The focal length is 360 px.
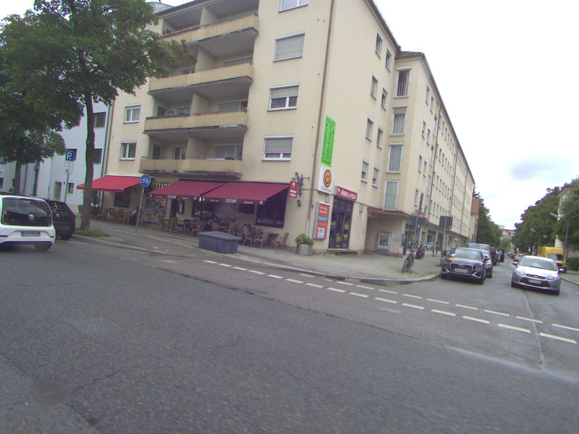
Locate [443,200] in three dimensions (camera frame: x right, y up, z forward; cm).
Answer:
(1770, 186, 4047)

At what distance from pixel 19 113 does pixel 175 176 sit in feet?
28.6

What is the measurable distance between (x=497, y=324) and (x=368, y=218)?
1962 centimetres

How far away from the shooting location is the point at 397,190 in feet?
85.6

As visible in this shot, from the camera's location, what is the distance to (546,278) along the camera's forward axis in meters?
14.4

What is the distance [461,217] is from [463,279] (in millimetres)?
46943

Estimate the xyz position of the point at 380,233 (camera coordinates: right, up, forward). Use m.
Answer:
(6.79, -1.17, 26.17)

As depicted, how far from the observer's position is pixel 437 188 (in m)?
36.4

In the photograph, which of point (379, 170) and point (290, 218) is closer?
point (290, 218)

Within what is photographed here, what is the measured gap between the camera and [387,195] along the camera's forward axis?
26562 mm

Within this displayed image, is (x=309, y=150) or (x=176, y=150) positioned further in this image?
(x=176, y=150)

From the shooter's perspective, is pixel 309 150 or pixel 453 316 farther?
pixel 309 150

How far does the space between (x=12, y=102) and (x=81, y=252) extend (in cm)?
1103

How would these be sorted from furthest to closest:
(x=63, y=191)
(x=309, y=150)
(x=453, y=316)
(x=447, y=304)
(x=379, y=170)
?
1. (x=63, y=191)
2. (x=379, y=170)
3. (x=309, y=150)
4. (x=447, y=304)
5. (x=453, y=316)

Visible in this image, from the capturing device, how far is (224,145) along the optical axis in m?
23.9

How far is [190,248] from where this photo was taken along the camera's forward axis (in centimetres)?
1513

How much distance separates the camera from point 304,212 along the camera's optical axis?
18663 mm

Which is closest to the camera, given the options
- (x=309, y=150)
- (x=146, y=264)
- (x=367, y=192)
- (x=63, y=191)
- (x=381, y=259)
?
(x=146, y=264)

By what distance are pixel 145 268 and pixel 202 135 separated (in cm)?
1567

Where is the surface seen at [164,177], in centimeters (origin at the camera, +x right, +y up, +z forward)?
(-853, 263, 2498)

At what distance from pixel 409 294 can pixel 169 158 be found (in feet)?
71.1

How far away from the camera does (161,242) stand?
16064 millimetres

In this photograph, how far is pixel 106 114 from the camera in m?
29.5
